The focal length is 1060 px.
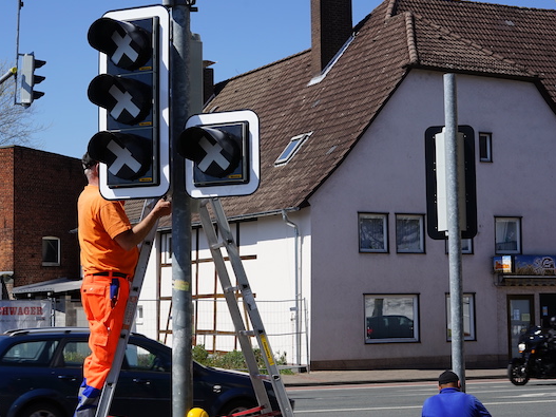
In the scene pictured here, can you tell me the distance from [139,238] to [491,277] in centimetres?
2808

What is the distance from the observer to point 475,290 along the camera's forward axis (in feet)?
108

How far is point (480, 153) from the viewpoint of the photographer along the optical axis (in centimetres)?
3381

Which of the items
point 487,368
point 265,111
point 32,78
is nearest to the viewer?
point 32,78

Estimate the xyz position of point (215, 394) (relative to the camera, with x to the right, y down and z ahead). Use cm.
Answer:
(-76, 228, 1294)

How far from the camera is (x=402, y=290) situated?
31808 millimetres

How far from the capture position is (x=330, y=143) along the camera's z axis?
106ft

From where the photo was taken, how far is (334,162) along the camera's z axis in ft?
101

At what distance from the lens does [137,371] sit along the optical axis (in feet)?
42.5

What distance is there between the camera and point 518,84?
34232 mm

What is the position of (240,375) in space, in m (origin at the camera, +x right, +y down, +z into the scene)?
(-0.48, 2.09, 13.23)

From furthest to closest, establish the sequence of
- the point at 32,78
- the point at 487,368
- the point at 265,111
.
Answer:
the point at 265,111
the point at 487,368
the point at 32,78

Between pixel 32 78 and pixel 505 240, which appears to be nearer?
pixel 32 78

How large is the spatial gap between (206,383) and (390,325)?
19.3 m

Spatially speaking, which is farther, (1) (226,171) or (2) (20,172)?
(2) (20,172)

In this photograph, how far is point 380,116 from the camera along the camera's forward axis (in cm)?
3196

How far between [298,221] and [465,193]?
24.1m

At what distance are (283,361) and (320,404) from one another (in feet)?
38.5

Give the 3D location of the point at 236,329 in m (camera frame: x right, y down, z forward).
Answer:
(-0.25, 0.73, 6.33)

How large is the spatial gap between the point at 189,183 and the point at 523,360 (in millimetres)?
20208

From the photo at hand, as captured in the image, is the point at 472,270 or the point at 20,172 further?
the point at 20,172

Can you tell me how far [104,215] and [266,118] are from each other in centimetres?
3202

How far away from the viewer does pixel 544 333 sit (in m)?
25.3
